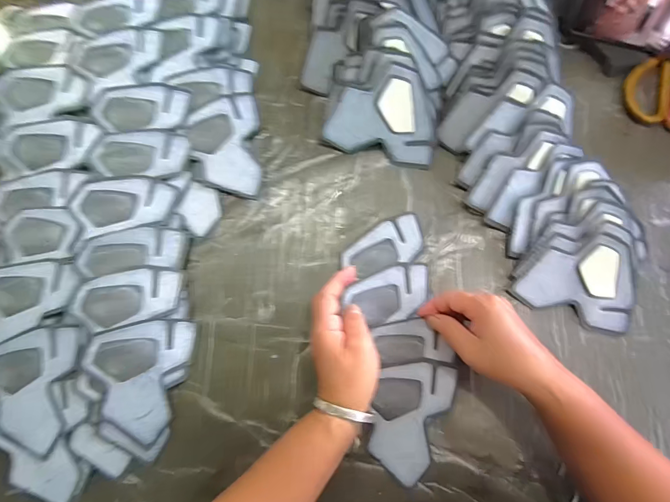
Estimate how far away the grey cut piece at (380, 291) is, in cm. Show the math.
Opposite edges: (342, 304), (428, 284)
Physical span ≈ 9.3 cm
Span in pixels = √((428 - 342)² + (304 - 284)²) = 88 px
Focal length ≈ 370 px
Depth = focal length × physical span / span in pixels = 370 × 9.3 / 88 = 39.1 cm
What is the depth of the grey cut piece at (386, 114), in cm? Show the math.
Opposite edges: (325, 115), (436, 115)
Physical span ≈ 12.4 cm
Span in pixels = 436 - 325 = 111 px
Depth = focal length × physical span / span in pixels = 370 × 12.4 / 111 = 41.3 cm
